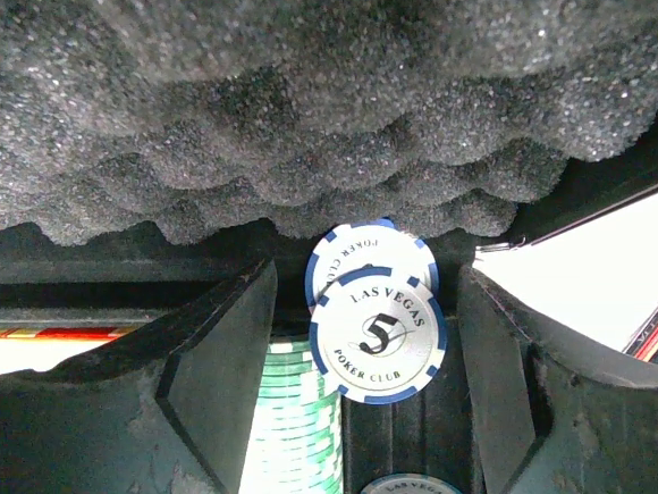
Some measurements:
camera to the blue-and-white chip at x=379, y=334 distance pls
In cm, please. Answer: 13.0 cm
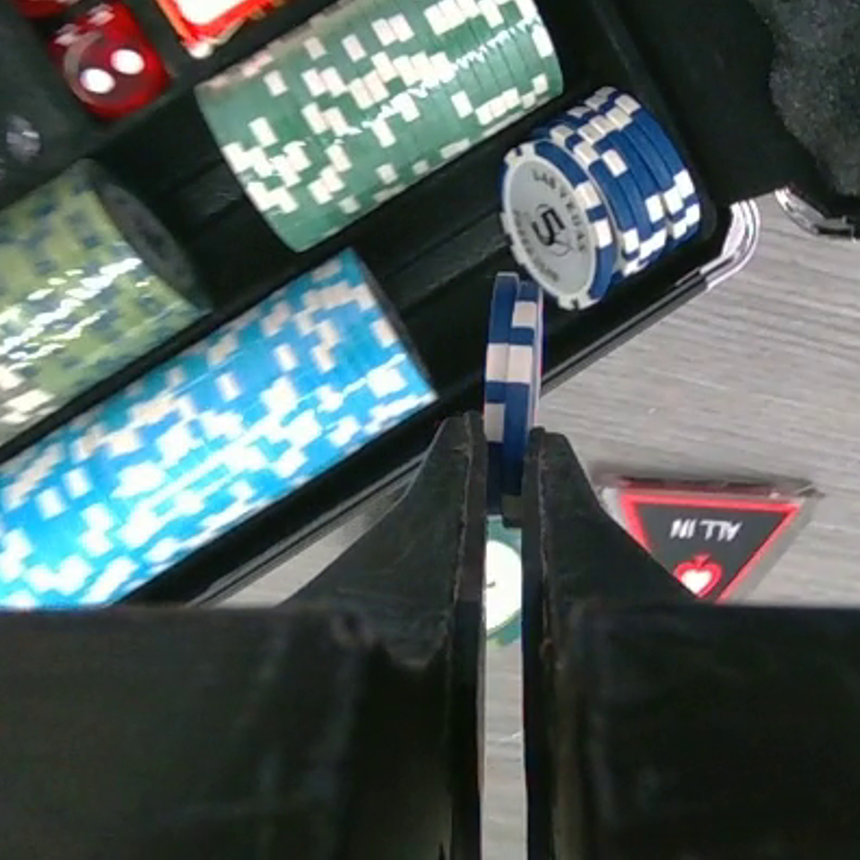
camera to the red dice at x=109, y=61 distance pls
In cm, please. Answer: 19.0 cm
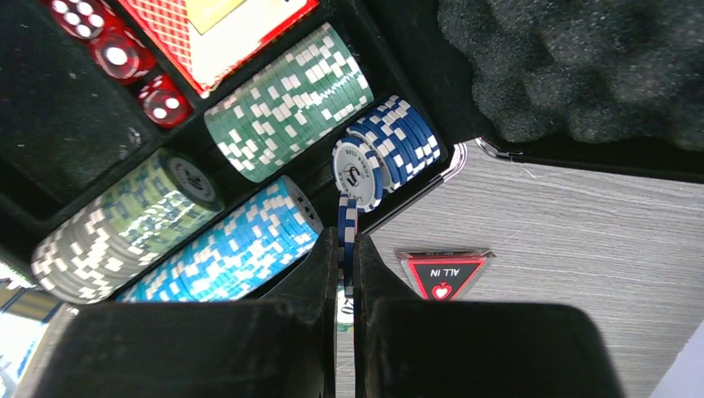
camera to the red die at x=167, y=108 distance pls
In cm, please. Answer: 15.8 cm
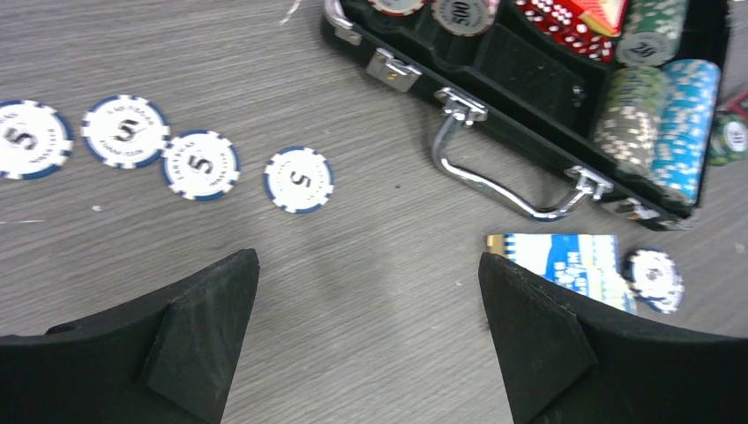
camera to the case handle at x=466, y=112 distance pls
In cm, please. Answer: 23.3 cm
